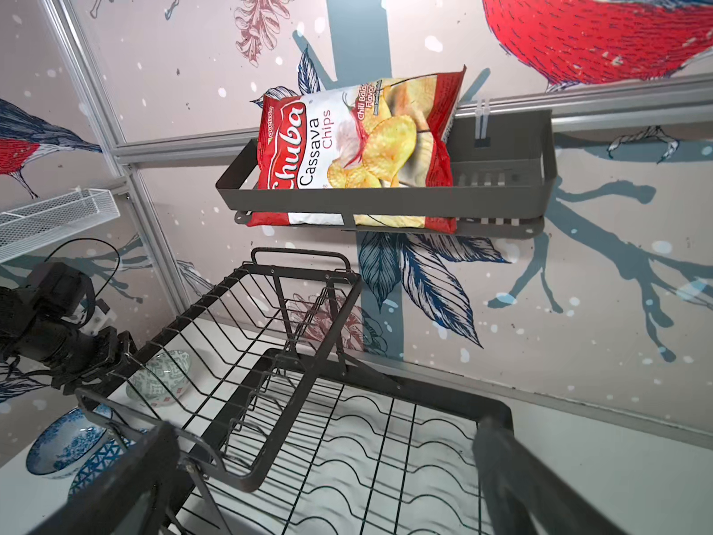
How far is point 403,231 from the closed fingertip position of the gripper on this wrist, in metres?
0.275

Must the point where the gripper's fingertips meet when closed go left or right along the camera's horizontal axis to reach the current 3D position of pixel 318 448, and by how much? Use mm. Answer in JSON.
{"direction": "left", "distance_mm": 48}

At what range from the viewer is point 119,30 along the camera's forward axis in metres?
0.517

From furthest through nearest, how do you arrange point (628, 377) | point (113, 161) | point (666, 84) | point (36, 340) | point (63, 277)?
point (113, 161)
point (628, 377)
point (63, 277)
point (36, 340)
point (666, 84)

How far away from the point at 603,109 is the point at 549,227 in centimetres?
15.7

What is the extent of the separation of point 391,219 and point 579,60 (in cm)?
26.6

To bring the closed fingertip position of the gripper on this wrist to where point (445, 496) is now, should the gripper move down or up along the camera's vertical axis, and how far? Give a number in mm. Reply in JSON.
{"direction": "down", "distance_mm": 220}

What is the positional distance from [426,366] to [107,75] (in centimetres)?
86.2

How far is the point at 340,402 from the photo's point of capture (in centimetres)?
51.3

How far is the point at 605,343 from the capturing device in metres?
0.491

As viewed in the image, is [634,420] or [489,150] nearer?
[489,150]

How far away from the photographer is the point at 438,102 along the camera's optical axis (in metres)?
0.331

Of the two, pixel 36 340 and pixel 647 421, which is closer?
pixel 36 340

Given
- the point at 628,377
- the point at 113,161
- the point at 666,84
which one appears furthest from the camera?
the point at 113,161

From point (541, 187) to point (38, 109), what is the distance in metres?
0.833

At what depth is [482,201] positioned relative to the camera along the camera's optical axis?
0.968ft

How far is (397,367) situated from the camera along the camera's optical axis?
62.4 centimetres

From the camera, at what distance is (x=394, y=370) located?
1.945ft

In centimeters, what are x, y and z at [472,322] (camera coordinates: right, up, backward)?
(20.1, -9.0, -55.6)

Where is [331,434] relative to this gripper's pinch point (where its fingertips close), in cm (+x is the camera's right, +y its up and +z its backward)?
(-3.1, -19.3, -37.2)

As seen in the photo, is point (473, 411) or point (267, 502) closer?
point (267, 502)

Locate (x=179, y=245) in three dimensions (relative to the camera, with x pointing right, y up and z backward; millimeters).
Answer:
(-466, 54, -743)

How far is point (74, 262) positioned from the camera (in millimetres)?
591

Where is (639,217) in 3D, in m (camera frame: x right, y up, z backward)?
(0.346, 0.058, -0.406)

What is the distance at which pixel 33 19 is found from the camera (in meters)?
0.493

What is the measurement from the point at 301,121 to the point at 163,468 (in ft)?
1.250

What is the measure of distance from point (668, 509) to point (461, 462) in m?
0.228
